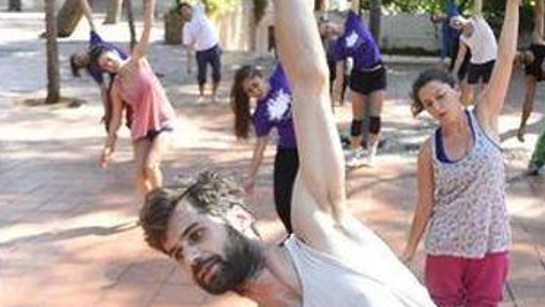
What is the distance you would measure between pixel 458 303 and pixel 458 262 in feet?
0.73

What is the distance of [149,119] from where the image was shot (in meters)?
6.39

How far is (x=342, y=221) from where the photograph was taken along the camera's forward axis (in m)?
1.85

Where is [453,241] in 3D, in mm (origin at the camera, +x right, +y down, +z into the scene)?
(791, 387, 3589)

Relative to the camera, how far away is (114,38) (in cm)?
2304

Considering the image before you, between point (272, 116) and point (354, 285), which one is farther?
point (272, 116)

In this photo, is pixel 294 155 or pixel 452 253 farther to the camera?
pixel 294 155

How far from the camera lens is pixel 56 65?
12.7m

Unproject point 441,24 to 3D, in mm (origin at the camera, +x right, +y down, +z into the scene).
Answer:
(2983, -2260, 14757)

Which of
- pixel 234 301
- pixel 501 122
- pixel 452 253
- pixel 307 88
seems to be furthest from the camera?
pixel 501 122

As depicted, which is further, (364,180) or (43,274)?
(364,180)

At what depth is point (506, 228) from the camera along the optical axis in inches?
143

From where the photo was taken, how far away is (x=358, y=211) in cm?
711

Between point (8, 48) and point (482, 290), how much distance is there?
61.5 ft

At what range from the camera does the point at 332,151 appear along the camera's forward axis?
6.26 ft

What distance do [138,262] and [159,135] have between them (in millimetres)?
1092

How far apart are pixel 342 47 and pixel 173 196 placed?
7.67m

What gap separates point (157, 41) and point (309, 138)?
20527mm

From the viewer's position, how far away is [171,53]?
1927 cm

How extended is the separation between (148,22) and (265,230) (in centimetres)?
188

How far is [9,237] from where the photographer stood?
255 inches

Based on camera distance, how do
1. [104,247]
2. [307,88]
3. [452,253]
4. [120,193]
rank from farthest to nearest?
[120,193] → [104,247] → [452,253] → [307,88]

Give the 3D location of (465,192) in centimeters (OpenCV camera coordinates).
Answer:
(83, 17, 354)
